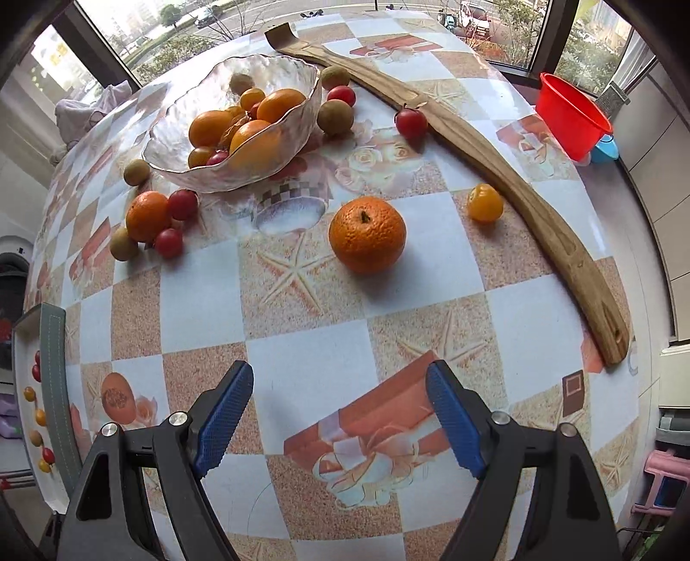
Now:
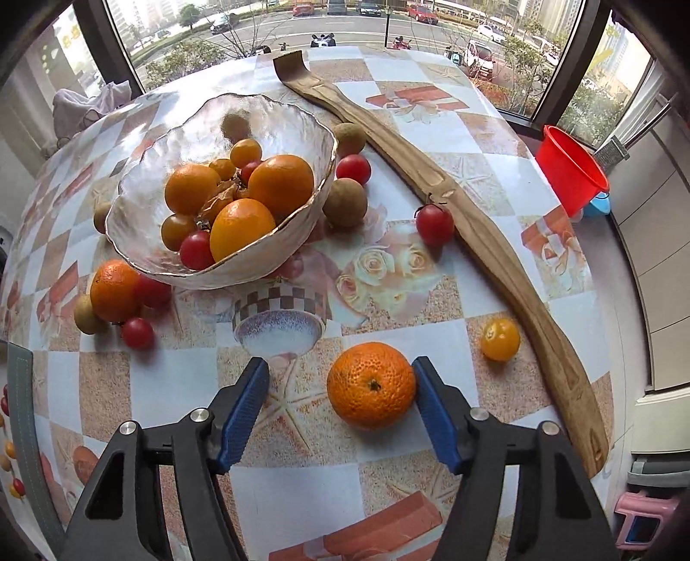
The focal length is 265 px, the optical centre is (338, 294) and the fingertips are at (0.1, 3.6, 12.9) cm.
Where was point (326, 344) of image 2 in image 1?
[330, 217]
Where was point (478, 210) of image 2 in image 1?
[451, 113]
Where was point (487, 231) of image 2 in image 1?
[459, 126]
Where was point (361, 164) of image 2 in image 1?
[347, 92]
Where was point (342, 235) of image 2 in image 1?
[336, 142]
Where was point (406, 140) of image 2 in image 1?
[383, 73]
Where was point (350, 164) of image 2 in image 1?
[337, 92]
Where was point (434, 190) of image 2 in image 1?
[410, 103]
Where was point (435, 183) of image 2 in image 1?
[410, 98]
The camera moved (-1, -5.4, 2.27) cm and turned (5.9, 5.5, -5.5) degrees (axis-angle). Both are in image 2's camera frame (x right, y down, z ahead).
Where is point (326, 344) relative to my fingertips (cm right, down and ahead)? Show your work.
Match in image 1: (330, 217)
Lens distortion: small
With the camera's turn undone = (330, 217) rotated by (-5.9, -5.5, 5.5) degrees = (311, 244)
Disparity in y = 244 - 344 = -100 px
Pixels from centre = 244 - 294 = -50 px
Depth = (focal length × move down - pixels from centre × move ahead) / disparity = (265 × (-5.4) - (-50) × 2.27) / (-100) = (-1431 - (-113.5)) / (-100) = -1317.5 / (-100) = 13.2 cm
Right of the camera = (x - centre x) × depth / focal length = (326 - 338) × 13.2 / 265 = -0.6 cm
Down from the camera = (y - centre y) × depth / focal length = (344 - 294) × 13.2 / 265 = 2.5 cm
From the fingertips = (right, down, depth) - fingertips = (-0.6, 2.5, 13.2) - (0.1, 3.6, 12.9) = (-0.7, -1.1, 0.3) cm
Between the fingers? maybe
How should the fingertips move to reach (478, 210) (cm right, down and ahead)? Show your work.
Match in image 1: (451, 113)
Lens distortion: too large to triangulate
Depth ≈ 14.0 cm
Right of the camera ≈ 8.6 cm
Down from the camera ≈ -5.2 cm
From the fingertips = (right, down, depth) - fingertips = (8.6, -5.2, 14.0) - (0.1, 3.6, 12.9) = (8.5, -8.8, 1.1) cm
Between the fingers? no
